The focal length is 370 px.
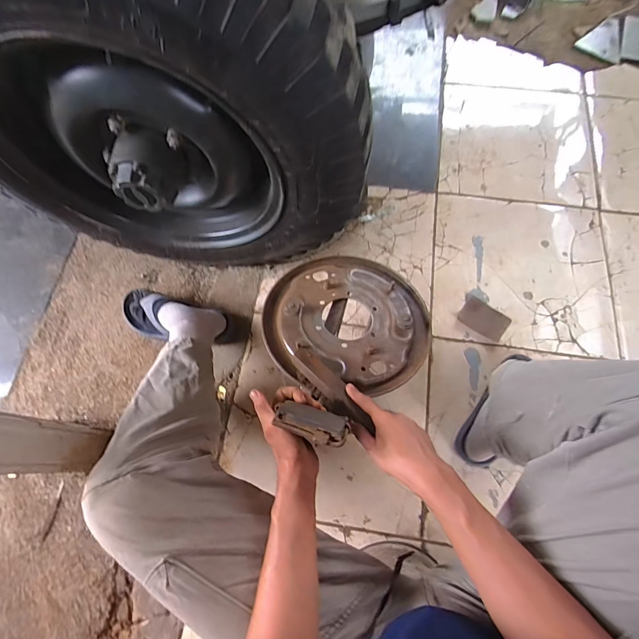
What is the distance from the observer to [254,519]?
441mm

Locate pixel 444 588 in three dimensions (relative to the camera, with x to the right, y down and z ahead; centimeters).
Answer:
(14.8, 31.7, 42.9)

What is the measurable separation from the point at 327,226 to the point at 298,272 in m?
0.115

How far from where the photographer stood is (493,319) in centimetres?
82.1

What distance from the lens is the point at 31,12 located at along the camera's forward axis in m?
0.363

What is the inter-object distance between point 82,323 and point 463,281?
0.902m

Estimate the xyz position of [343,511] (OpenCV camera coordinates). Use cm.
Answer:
(4.5, 36.8, 69.7)

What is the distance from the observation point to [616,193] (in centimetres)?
98.7

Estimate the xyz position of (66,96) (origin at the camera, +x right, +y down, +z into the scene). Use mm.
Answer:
(-353, -310, 522)

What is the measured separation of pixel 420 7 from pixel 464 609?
0.874 meters

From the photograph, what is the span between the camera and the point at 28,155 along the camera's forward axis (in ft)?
1.938

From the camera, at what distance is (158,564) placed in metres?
0.388

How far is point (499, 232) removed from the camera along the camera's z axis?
0.942 metres

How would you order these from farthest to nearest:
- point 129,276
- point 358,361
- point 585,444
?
point 129,276 → point 358,361 → point 585,444

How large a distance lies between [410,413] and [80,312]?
799 millimetres

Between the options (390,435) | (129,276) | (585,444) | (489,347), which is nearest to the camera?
(585,444)

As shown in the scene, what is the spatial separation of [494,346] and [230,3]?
745mm

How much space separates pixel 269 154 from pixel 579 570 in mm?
593

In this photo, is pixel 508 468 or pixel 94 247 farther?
pixel 94 247

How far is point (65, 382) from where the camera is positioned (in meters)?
0.811

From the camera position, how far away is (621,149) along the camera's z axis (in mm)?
971

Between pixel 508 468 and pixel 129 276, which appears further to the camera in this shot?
pixel 129 276
